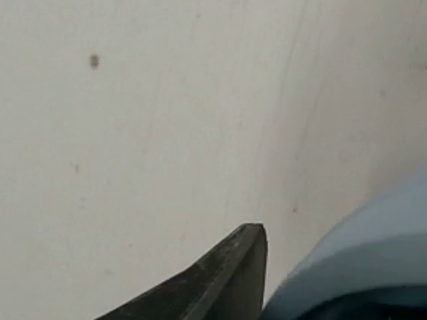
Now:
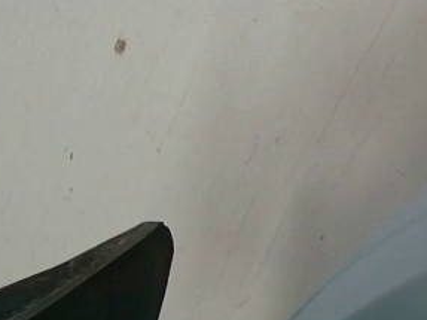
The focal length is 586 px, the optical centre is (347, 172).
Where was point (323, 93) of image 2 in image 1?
[269, 74]
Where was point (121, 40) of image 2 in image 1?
[93, 56]
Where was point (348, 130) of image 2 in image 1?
[297, 105]
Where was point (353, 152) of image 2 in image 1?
[305, 125]
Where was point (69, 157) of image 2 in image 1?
[75, 169]
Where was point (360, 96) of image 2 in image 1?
[301, 71]
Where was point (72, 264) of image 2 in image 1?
on the gripper
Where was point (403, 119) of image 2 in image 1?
[342, 87]
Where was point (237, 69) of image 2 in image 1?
[193, 64]
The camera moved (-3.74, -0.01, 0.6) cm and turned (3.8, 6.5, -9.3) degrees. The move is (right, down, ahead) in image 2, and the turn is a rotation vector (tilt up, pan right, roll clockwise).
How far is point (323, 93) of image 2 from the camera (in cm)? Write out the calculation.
Match in image 1: (269, 74)
Lens distortion: small
Without the rotation = (269, 74) rotated by (-3.8, -6.5, 9.3) degrees = (215, 95)
Disparity in x = 215 - 323 = -108 px
Pixels from centre = 215 - 347 = -132 px
Depth = (focal length * move right - pixels from centre * move ahead) / disparity = (586 * (-3.74) - (-132) * 0.6) / (-108) = (-2191.64 - (-79.2)) / (-108) = -2112.44 / (-108) = 19.6 cm
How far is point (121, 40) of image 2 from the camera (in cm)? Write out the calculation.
Match in image 1: (93, 56)
Lens distortion: small
Without the rotation = (93, 56) rotated by (-3.8, -6.5, 9.3) degrees = (35, 44)
Disparity in x = 35 - 121 = -86 px
Pixels from centre = 35 - 347 = -312 px
Depth = (focal length * move right - pixels from centre * move ahead) / disparity = (586 * (-3.74) - (-312) * 0.6) / (-86) = (-2191.64 - (-187.2)) / (-86) = -2004.44 / (-86) = 23.3 cm
